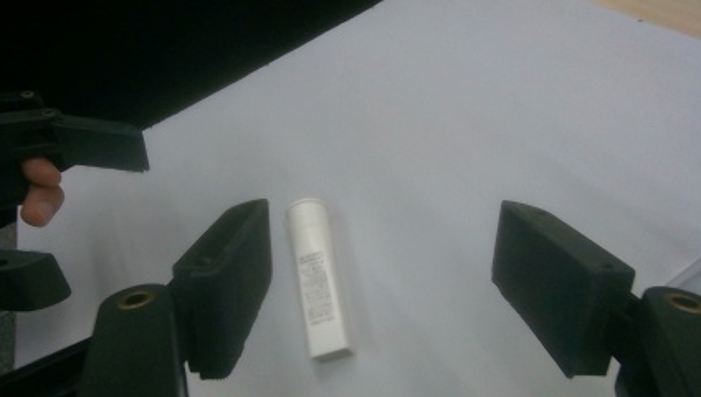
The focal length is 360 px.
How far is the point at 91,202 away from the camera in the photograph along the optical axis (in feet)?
0.95

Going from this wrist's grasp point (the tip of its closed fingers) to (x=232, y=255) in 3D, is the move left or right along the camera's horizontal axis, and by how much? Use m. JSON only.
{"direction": "left", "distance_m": 0.032}

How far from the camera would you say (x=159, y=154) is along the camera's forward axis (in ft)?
1.01

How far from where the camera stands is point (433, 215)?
219 millimetres

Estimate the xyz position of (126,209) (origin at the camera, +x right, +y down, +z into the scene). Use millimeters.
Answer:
(-174, 8, 278)

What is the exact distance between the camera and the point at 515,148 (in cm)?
23.5

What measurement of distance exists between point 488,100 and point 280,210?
0.562ft

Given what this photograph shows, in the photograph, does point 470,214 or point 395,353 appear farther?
point 470,214

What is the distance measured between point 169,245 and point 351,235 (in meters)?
0.13

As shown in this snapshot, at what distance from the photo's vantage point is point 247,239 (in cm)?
8.0

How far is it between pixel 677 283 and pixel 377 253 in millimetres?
146

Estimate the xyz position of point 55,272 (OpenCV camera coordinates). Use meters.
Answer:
(-0.099, 0.025, 0.120)

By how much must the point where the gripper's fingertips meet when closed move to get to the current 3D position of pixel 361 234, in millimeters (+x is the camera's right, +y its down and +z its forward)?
(-2, 15, 110)

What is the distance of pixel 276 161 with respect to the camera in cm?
27.3

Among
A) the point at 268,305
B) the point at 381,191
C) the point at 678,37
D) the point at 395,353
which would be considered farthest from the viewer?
the point at 678,37

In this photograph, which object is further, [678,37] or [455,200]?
[678,37]

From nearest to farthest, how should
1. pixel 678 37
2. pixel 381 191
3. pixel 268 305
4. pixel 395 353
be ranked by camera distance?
pixel 395 353
pixel 268 305
pixel 381 191
pixel 678 37

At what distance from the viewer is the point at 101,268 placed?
24.9 centimetres

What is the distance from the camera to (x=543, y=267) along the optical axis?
0.08 m

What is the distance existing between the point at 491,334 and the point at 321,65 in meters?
0.27

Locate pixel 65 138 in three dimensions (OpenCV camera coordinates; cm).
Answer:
(-13.7, -2.9, 17.2)

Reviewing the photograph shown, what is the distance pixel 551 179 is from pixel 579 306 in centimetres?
16.9

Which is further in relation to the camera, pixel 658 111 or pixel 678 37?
pixel 678 37

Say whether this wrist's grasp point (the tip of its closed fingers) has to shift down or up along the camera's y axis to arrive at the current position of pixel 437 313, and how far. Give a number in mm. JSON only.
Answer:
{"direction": "down", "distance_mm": 53}

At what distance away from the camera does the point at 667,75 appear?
243mm

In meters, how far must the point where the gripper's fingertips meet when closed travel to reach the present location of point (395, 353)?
0.10

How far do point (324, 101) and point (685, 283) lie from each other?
0.833 feet
